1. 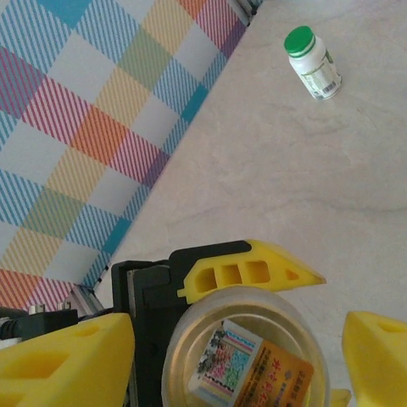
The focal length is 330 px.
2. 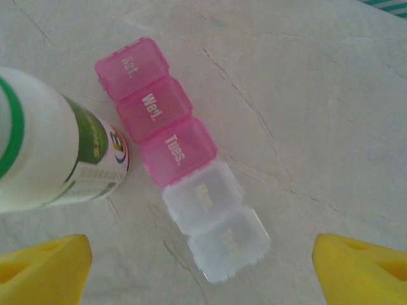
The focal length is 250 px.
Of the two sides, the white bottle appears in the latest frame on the left.
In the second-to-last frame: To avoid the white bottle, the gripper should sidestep left.
